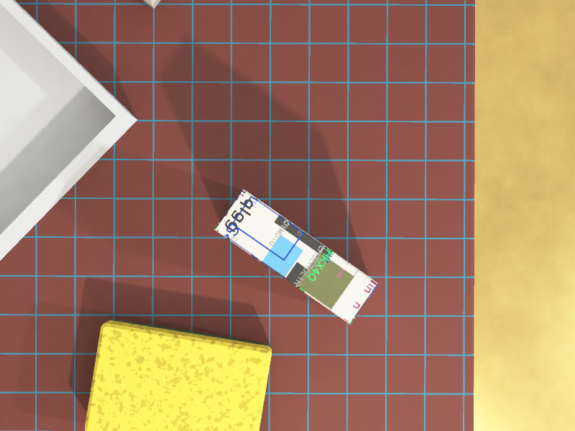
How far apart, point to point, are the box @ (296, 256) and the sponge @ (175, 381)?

0.12 m

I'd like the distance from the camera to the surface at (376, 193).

0.64 m

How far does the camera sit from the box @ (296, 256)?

0.57 m

